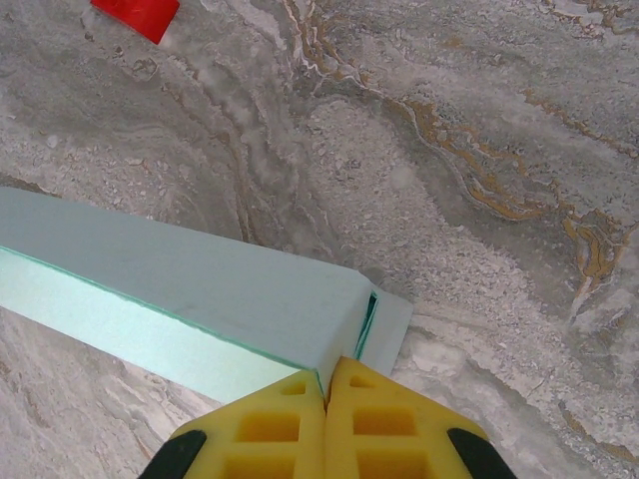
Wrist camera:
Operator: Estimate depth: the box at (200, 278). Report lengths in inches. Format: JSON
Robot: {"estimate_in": 4.3}
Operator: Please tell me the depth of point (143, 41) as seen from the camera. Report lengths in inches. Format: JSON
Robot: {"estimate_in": 10.7}
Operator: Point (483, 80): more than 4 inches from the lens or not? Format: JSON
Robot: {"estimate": true}
